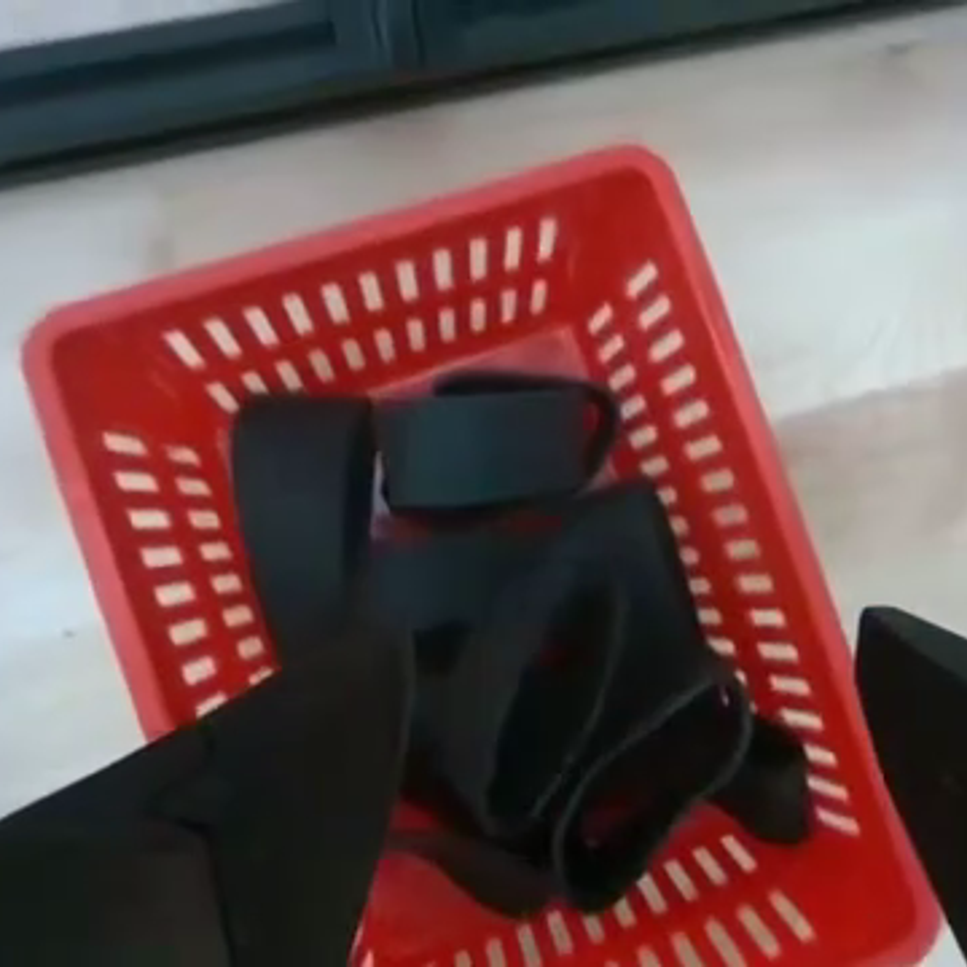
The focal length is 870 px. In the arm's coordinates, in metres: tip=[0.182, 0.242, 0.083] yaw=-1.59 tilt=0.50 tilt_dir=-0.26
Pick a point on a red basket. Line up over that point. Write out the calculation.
Red basket: at (541, 272)
Spot straight below the gripper: (581, 633)
Gap right in the image: about -0.007 m
Gap up in the image: about 0.074 m
Image right, in the arm's axes = (cos(yaw), sin(yaw)) = (cos(-1.59), sin(-1.59)) = (-0.019, -1.000)
Image up, in the arm's axes = (-sin(yaw), cos(yaw)) = (1.000, -0.019)
Move = gap right * image right + gap up * image up = -0.007 * (-0.019, -1.000) + 0.074 * (1.000, -0.019) = (0.074, 0.006) m
Goal = tip + move = (0.182, 0.242) + (0.074, 0.006) = (0.256, 0.248) m
Distance to move = sqrt(0.074^2 + 0.006^2) = 0.074 m
Already lined up (within 0.02 m)? 0.074 >= 0.02, so no
